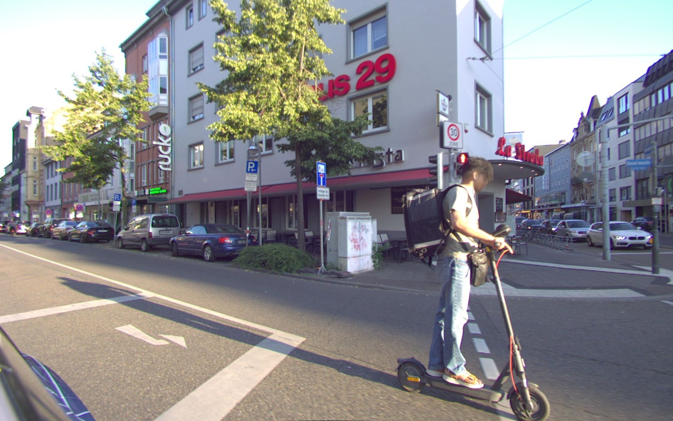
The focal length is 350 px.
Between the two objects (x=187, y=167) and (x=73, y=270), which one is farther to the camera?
(x=187, y=167)

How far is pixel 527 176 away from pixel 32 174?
66.0 meters

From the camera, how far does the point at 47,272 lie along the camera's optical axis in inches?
403

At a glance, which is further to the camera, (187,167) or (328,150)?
(187,167)

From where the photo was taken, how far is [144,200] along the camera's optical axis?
24.3 metres

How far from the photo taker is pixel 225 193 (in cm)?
1941

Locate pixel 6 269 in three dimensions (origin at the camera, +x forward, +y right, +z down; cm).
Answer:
(1076, -999, 180)

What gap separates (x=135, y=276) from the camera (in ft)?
30.9

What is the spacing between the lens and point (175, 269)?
35.5 ft

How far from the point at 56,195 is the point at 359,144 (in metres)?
51.7

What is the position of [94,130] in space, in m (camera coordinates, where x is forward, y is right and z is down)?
(20.98, -14.24, -4.61)

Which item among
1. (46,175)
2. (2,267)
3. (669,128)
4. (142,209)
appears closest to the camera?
(2,267)

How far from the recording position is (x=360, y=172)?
45.6 feet

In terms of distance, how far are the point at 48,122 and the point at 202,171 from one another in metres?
45.3

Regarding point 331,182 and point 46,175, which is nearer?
point 331,182

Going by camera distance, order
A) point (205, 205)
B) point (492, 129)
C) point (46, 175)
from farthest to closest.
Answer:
point (46, 175), point (205, 205), point (492, 129)

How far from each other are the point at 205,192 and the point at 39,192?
4827 centimetres

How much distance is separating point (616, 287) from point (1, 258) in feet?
68.4

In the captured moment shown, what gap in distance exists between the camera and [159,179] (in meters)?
26.2

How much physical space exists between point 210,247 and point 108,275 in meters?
3.51

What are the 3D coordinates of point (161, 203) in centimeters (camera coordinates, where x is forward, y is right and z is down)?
(2447, -1191, -40)

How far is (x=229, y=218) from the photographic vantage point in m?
20.3

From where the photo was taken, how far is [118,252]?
684 inches
